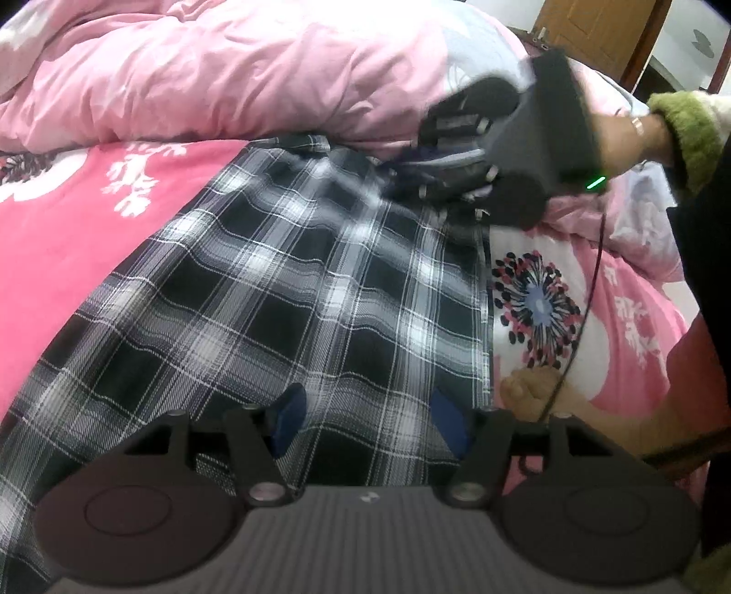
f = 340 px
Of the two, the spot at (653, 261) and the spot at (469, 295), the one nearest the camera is the spot at (469, 295).
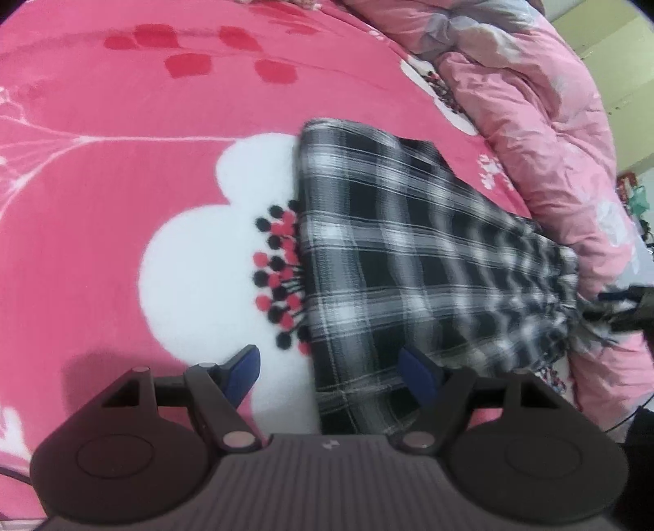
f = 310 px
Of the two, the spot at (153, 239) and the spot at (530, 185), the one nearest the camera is the spot at (153, 239).
